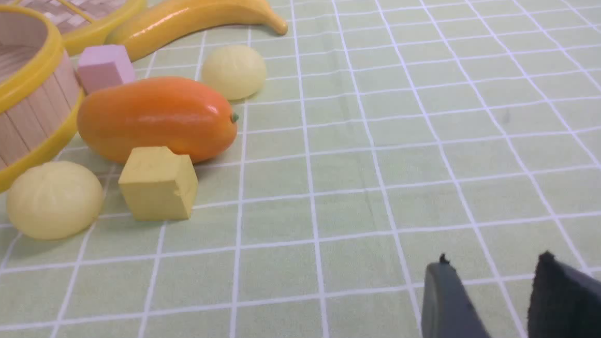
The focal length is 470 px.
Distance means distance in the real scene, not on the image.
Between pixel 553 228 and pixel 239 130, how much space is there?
243 mm

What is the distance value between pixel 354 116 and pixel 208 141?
0.427 ft

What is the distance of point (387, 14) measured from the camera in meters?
0.538

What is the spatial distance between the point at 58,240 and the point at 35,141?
3.78 inches

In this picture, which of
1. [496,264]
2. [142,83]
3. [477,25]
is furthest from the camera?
[477,25]

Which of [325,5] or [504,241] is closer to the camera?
[504,241]

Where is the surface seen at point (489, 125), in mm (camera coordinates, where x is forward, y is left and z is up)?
(374, -151, 35)

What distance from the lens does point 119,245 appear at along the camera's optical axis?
31.0cm

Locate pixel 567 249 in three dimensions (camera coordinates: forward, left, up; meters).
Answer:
(0.278, -0.160, -0.048)

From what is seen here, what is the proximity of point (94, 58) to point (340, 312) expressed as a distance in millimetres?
322

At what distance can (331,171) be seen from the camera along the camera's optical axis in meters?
0.348

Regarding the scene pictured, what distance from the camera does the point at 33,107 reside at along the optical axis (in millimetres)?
360

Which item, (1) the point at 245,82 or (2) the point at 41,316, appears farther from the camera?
(1) the point at 245,82

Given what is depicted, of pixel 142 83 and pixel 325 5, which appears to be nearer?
pixel 142 83

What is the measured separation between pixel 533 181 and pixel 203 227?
228mm

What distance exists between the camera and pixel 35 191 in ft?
0.964

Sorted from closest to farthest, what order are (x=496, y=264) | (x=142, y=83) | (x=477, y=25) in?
(x=496, y=264)
(x=142, y=83)
(x=477, y=25)

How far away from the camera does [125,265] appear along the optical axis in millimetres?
297

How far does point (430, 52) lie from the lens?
468 millimetres

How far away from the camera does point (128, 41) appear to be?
0.476 metres

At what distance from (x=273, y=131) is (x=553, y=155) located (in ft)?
0.700

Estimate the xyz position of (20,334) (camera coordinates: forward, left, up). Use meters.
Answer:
(0.267, 0.158, -0.094)

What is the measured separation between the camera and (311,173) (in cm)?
34.8
